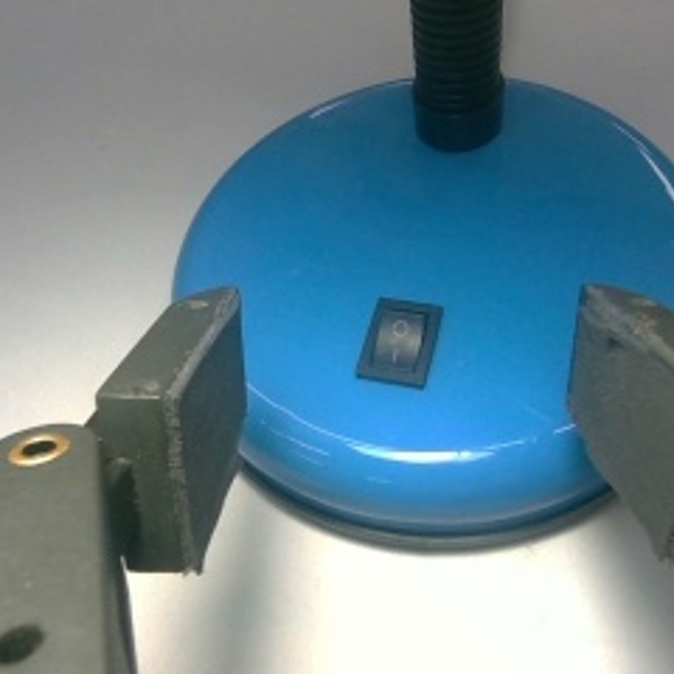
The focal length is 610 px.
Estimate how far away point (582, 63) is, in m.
0.223
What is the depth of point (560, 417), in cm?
12.6
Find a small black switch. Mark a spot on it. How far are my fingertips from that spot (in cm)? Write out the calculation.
Where the fingertips would meet: pixel (412, 372), depth ~ 11.2 cm
Small black switch: pixel (402, 327), depth ~ 13.9 cm
Ahead = object depth - fingertip depth = 13.9 - 11.2 = 2.7 cm
Right of the fingertips ~ 0.0 cm
Down from the fingertips ~ -0.9 cm
Straight-line distance = sqrt(ahead**2 + right**2 + down**2) = sqrt(2.7**2 + 0.0**2 + (-0.9)**2) = 2.8 cm
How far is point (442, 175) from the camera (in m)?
0.164
